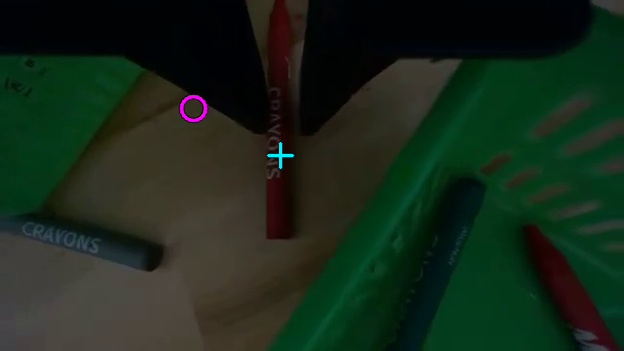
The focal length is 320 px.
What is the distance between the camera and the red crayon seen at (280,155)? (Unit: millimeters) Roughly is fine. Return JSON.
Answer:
{"result_mm": 98}
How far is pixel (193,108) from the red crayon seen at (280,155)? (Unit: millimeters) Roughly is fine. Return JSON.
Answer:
{"result_mm": 38}
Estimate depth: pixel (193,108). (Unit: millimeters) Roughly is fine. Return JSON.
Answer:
{"result_mm": 111}
